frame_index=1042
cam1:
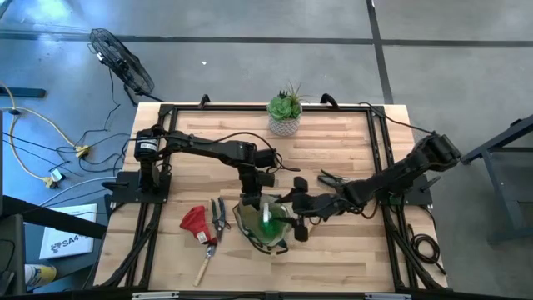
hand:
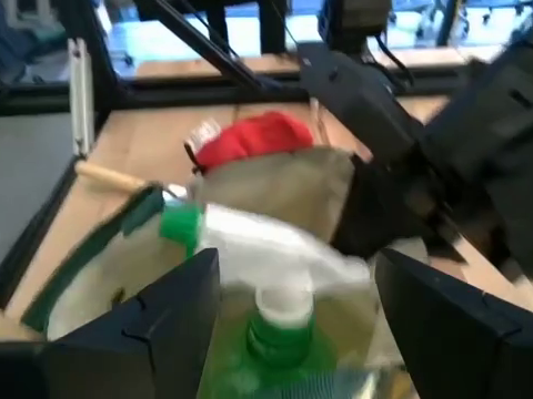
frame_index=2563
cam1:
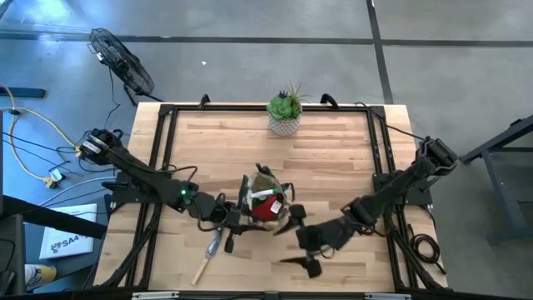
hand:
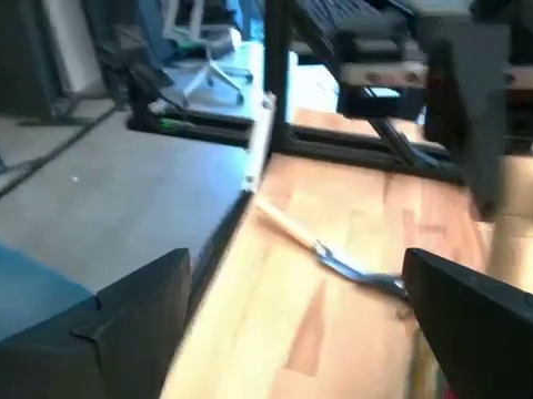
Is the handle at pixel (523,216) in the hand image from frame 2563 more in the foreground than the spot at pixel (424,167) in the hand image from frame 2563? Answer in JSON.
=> {"answer": true}
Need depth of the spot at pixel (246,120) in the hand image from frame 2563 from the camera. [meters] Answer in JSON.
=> {"answer_m": 0.658}
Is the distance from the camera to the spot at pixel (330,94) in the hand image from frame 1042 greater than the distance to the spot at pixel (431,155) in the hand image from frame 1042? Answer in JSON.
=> {"answer": false}
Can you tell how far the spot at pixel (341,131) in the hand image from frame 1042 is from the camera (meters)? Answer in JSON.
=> {"answer_m": 0.496}
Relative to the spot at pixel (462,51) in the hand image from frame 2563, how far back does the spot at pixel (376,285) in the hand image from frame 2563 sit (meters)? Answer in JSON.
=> {"answer_m": 0.260}
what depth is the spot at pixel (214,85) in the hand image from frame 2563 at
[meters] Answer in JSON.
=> {"answer_m": 2.972}
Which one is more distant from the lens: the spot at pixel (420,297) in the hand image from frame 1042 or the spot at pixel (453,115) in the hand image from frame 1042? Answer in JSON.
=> {"answer": "spot at pixel (453,115) in the hand image from frame 1042"}
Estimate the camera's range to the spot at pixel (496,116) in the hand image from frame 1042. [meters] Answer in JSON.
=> {"answer_m": 0.156}
